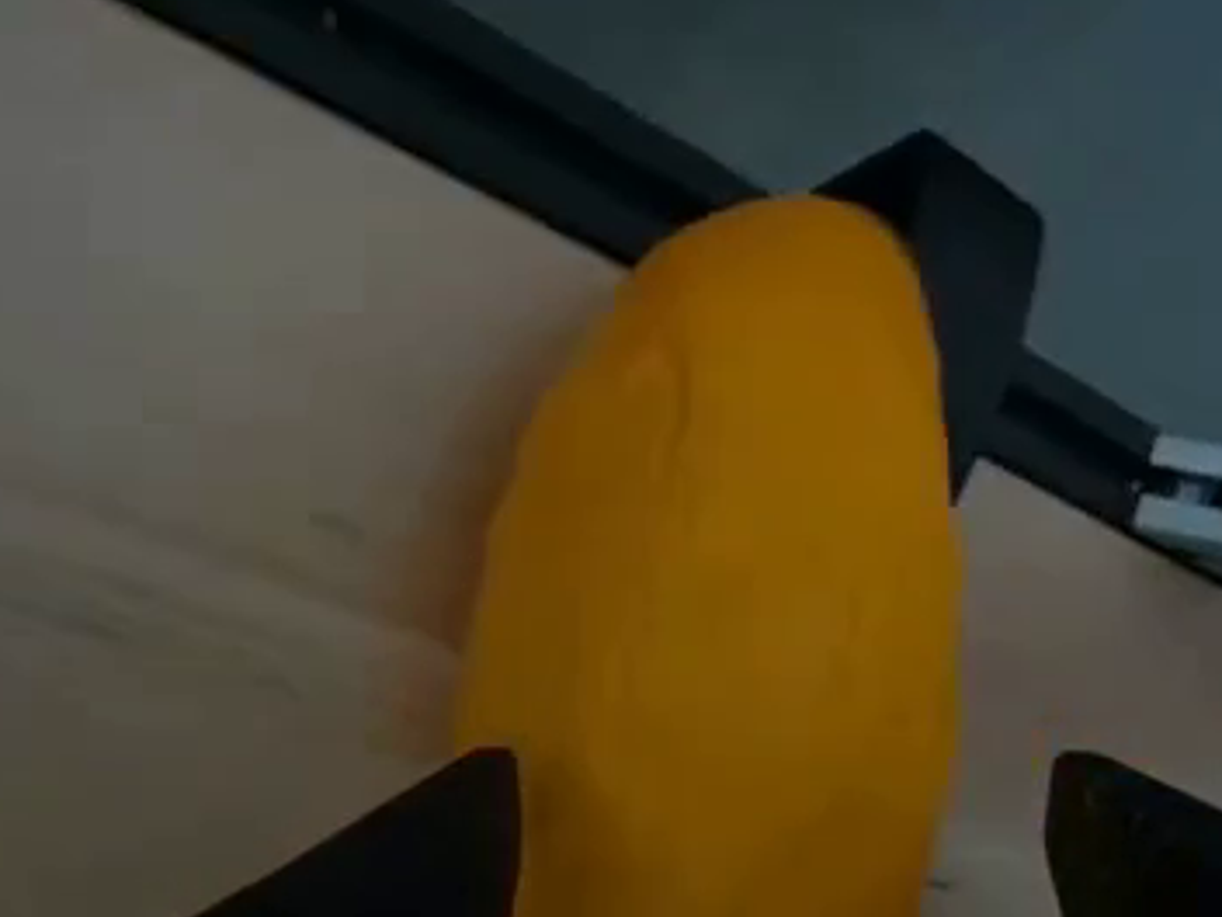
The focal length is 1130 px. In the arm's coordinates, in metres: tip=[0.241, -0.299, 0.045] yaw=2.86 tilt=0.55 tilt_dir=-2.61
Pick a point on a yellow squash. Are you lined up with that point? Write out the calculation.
Yellow squash: at (716, 609)
Where the gripper would land: (798, 807)
Error right in the image ≈ -0.009 m
Error up in the image ≈ 0.019 m
Image right, in the arm's axes = (cos(yaw), sin(yaw)) = (cos(2.86), sin(2.86)) = (-0.961, 0.278)
Image up, in the arm's axes = (-sin(yaw), cos(yaw)) = (-0.278, -0.961)
Move = error right × image right + error up × image up = -0.009 × (-0.961, 0.278) + 0.019 × (-0.278, -0.961) = (0.003, -0.021) m
Goal = tip + move = (0.241, -0.299) + (0.003, -0.021) = (0.244, -0.320) m
Length of the move = √(0.003² + (-0.021)²) = 0.021 m
Lined up (within 0.02 m)? 0.021 ≥ 0.02, so no
